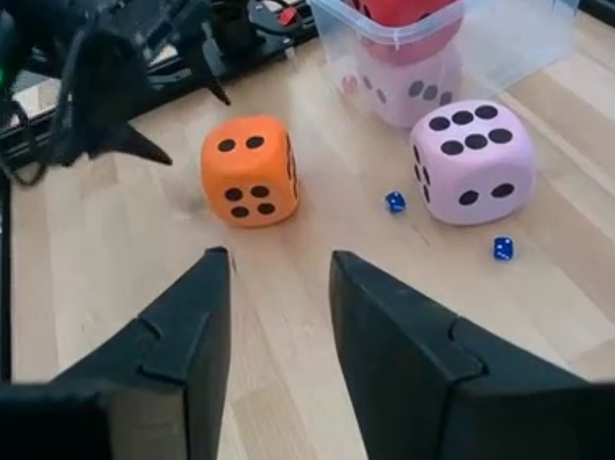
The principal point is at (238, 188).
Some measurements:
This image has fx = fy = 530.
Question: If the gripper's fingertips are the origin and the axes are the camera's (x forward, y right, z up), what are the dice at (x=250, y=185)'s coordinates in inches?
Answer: 14.3, 0.1, 0.6

